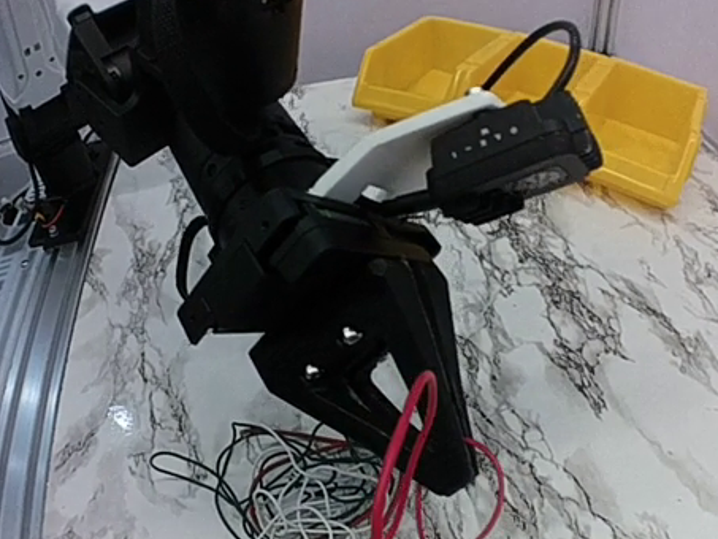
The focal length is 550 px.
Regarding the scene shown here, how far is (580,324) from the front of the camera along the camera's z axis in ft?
1.266

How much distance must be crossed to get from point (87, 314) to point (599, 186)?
49.5 centimetres

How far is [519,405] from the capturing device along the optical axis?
1.123 ft

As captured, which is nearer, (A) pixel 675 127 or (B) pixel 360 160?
(B) pixel 360 160

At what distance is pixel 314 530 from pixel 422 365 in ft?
0.571

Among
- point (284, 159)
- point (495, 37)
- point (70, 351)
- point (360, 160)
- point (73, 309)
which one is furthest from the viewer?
point (495, 37)

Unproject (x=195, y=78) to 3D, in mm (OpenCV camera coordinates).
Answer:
(-59, -69, 184)

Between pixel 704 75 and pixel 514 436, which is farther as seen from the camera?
pixel 704 75

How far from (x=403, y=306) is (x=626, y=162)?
1.272 ft

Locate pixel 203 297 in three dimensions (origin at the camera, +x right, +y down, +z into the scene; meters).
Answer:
(-0.052, 0.009, 0.178)

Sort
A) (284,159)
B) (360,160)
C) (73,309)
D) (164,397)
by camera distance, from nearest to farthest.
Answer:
1. (360,160)
2. (284,159)
3. (164,397)
4. (73,309)

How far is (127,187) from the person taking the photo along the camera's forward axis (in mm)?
570

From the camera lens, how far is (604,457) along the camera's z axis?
0.308m

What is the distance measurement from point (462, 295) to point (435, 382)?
0.829 feet

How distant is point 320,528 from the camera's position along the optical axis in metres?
0.288

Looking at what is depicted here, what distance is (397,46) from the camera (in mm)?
616

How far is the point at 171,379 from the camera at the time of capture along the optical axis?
0.379m

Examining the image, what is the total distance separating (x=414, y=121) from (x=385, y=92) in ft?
1.432

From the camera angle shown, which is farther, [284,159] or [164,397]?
[164,397]

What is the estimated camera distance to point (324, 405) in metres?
0.189

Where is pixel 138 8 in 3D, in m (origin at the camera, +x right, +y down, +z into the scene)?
(-0.082, -0.098, 0.178)

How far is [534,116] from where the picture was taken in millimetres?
152

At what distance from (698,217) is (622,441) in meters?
0.274
